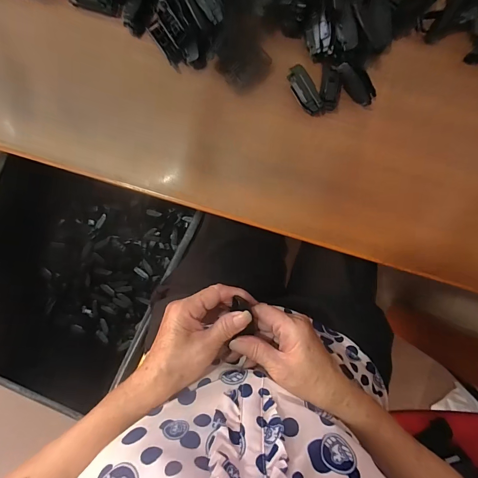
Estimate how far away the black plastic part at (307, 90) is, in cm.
31.2
